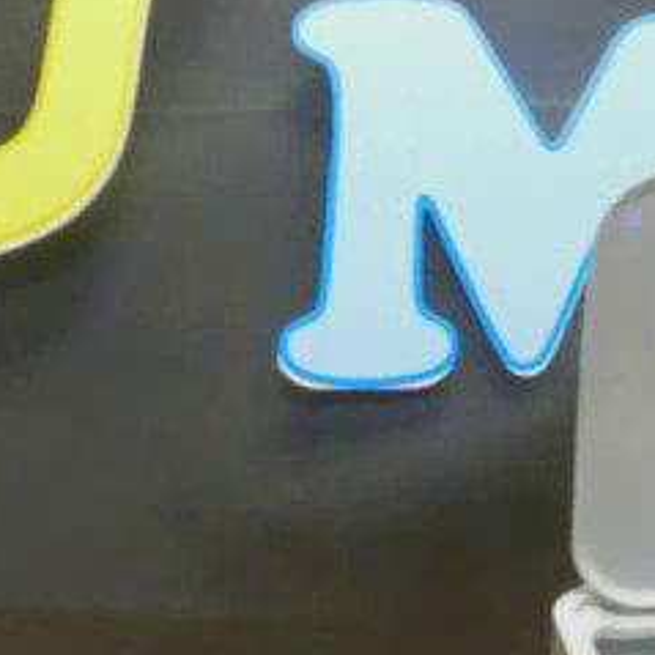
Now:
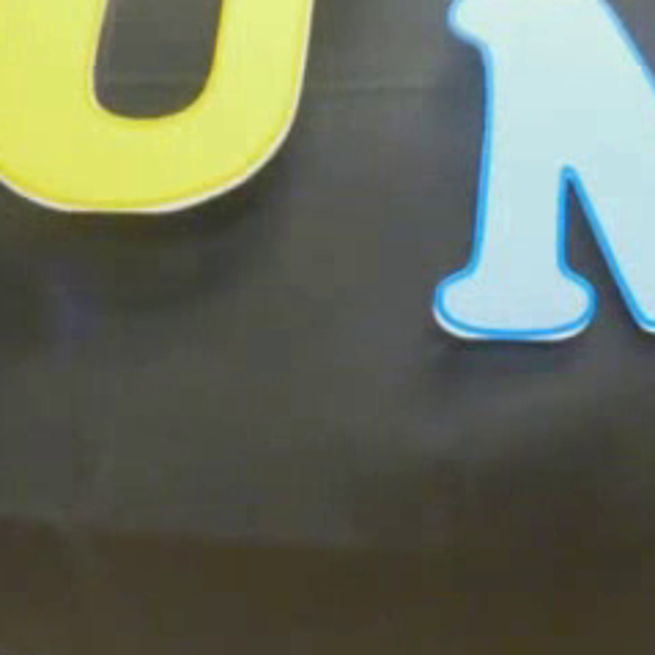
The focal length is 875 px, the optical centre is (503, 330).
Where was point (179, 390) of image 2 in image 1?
[11, 449]
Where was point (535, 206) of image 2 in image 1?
[390, 239]
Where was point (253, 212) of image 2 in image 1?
[89, 253]
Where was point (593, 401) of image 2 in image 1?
[459, 454]
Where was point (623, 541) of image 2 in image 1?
[495, 607]
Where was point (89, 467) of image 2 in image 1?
out of view
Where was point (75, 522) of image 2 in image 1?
out of view
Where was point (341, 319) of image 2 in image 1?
[182, 369]
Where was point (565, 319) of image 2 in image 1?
[425, 364]
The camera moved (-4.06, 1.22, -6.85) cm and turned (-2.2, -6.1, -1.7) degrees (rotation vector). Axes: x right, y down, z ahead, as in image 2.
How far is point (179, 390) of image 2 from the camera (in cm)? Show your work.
In image 1: (11, 449)
Lens distortion: too large to triangulate
Depth by eye ≈ 68.9 cm
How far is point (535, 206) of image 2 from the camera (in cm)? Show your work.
In image 1: (390, 239)
Lens distortion: too large to triangulate
Depth by eye ≈ 70.1 cm
